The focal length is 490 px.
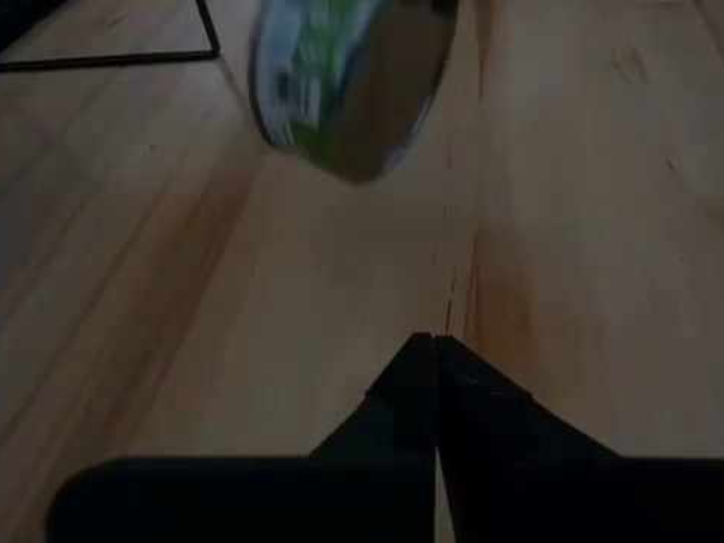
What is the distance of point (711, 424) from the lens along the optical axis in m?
0.140

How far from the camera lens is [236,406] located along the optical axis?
0.173 meters

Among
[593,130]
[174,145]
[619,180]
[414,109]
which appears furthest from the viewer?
[174,145]

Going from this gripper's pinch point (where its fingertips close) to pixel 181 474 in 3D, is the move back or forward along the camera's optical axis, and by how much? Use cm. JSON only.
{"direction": "back", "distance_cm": 7.3}

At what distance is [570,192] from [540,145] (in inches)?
1.43

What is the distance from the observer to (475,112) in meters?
0.262

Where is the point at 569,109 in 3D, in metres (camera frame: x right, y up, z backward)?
(0.110, 0.086, -0.251)

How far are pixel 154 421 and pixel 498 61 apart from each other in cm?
26.6

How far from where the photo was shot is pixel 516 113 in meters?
0.255

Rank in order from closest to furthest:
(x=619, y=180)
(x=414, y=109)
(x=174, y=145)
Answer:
(x=414, y=109) < (x=619, y=180) < (x=174, y=145)

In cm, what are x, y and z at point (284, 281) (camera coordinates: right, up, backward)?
(-3.2, -0.4, -20.6)

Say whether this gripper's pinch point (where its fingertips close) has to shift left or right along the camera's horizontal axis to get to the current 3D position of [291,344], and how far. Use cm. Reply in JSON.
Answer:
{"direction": "left", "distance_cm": 4.4}

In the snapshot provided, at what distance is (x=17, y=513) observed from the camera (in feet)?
0.531

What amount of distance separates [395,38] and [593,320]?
0.117m

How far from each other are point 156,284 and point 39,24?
36.9 centimetres

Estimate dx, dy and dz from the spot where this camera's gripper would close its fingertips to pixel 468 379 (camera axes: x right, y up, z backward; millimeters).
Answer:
(0, 2, 27)

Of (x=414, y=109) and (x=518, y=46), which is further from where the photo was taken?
(x=518, y=46)

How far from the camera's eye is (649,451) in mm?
138

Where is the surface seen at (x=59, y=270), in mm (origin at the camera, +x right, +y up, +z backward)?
(-138, 0, -233)

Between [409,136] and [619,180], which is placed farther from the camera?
[619,180]

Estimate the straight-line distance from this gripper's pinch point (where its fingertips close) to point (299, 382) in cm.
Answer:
7.9

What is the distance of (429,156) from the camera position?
9.60 inches

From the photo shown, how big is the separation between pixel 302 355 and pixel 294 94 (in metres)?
0.090

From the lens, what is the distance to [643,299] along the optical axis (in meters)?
0.171

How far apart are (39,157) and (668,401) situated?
343mm

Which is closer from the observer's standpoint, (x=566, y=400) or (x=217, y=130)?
(x=566, y=400)

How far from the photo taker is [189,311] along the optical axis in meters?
0.204
